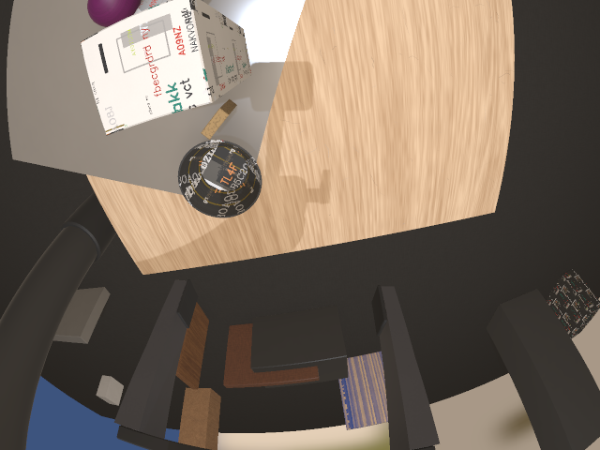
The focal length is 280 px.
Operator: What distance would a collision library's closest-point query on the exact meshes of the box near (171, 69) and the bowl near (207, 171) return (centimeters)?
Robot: 5.6
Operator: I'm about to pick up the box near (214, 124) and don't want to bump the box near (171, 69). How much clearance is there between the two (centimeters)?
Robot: 2.2
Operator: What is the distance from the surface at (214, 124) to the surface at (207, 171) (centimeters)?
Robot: 9.0
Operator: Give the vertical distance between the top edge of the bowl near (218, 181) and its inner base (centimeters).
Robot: 3.4
